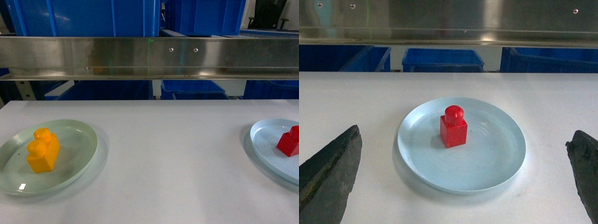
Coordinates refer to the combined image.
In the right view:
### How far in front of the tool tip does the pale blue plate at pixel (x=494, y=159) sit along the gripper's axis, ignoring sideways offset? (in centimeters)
16.8 cm

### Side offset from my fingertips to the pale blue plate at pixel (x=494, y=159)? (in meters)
right: 0.060 m

